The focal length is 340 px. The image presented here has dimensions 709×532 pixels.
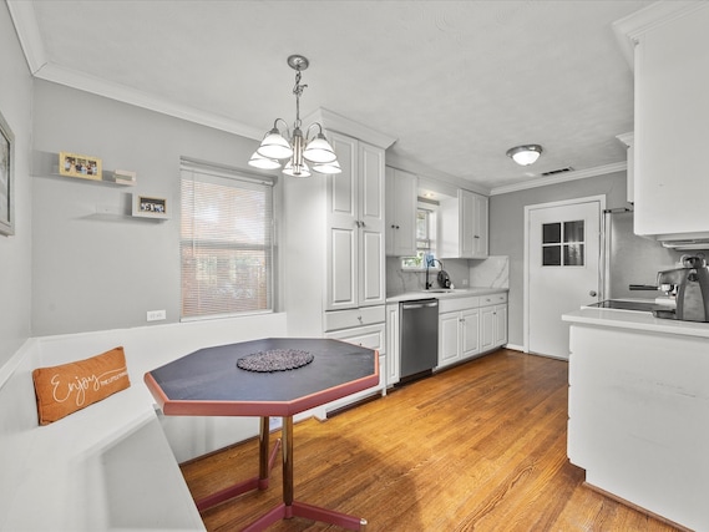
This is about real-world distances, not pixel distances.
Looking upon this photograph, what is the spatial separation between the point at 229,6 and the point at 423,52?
40.2 inches

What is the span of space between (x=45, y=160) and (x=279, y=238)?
1582 millimetres

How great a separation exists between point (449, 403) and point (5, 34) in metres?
3.62

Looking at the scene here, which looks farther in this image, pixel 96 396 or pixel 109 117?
pixel 109 117

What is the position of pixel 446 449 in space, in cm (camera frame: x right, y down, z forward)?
(63, 124, 225)

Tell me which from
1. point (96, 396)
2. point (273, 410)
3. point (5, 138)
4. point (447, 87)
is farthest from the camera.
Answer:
point (447, 87)

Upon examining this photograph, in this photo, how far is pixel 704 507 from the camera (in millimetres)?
1447

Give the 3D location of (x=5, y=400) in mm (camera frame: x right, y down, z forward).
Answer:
(-1326, 512, 1328)

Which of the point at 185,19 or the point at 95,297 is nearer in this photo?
the point at 185,19

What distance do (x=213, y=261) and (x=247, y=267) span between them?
28cm

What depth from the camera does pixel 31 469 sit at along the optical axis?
133 cm

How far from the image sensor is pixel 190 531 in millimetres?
1048

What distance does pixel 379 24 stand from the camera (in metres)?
1.68

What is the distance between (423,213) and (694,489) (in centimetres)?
370

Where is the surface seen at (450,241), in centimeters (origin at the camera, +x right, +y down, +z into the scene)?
(134, -35, 460)

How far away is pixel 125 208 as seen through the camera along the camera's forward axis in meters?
2.31

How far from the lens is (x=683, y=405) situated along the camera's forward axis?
1.51 m

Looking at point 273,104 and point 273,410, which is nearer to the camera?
point 273,410

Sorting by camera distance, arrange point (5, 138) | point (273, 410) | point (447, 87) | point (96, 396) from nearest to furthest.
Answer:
point (273, 410)
point (5, 138)
point (96, 396)
point (447, 87)

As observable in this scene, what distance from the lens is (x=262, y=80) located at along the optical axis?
218 centimetres

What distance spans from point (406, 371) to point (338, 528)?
1.92 metres

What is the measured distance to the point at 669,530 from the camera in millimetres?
1512

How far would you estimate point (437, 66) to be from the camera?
2.02 m
